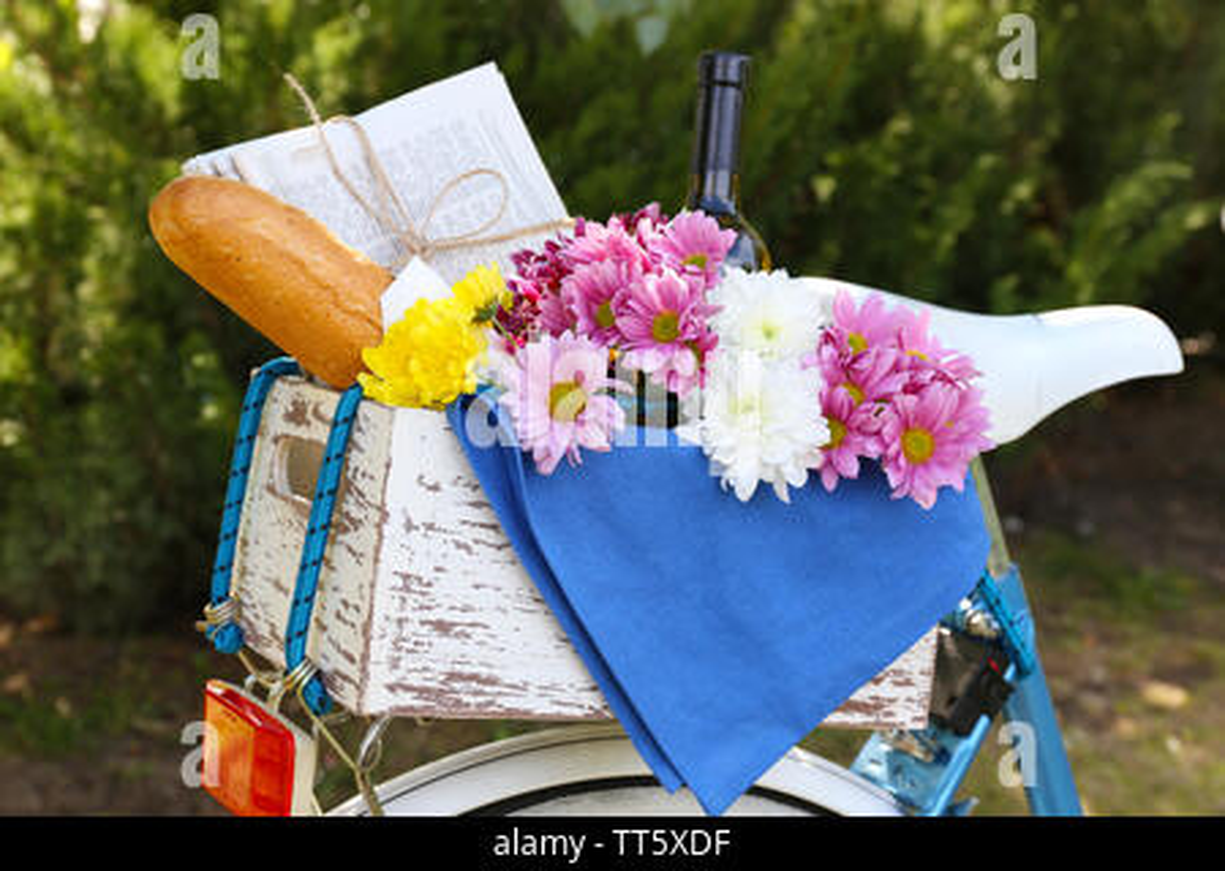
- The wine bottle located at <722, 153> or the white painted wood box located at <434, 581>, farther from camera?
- The wine bottle
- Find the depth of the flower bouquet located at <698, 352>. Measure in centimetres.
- About 95.7 cm
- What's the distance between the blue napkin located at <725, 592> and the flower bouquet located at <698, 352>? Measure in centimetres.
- About 13.0 cm
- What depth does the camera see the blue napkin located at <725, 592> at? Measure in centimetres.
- About 95.4 cm
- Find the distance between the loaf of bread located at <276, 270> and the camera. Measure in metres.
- About 0.939 m
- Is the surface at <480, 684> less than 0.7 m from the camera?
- Nope
